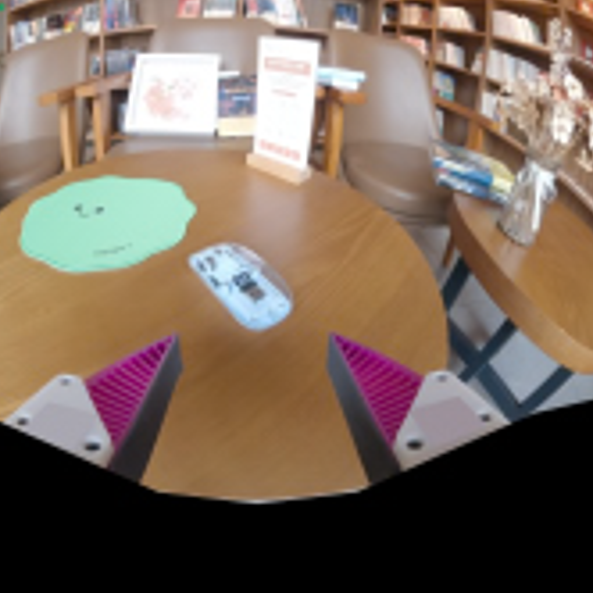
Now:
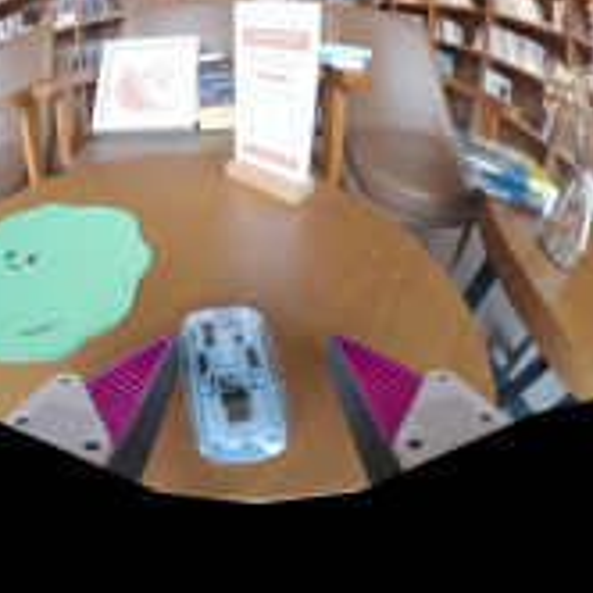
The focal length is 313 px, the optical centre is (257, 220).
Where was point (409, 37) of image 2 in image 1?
[404, 61]
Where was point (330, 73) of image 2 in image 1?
[329, 91]
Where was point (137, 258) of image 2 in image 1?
[185, 210]
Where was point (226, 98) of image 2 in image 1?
[242, 110]
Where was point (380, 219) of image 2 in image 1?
[359, 197]
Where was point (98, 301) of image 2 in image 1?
[158, 233]
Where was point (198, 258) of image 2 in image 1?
[228, 211]
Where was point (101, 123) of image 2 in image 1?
[132, 125]
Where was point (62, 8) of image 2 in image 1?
[87, 17]
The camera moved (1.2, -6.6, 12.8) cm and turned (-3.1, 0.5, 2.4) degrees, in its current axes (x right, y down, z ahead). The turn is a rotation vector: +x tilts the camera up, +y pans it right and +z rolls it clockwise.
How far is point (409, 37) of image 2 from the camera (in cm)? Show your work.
In image 1: (404, 61)
Lens distortion: too large to triangulate
Estimated depth: about 85.6 cm
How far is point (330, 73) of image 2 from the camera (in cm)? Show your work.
In image 1: (329, 91)
Lens distortion: too large to triangulate
Estimated depth: about 60.2 cm
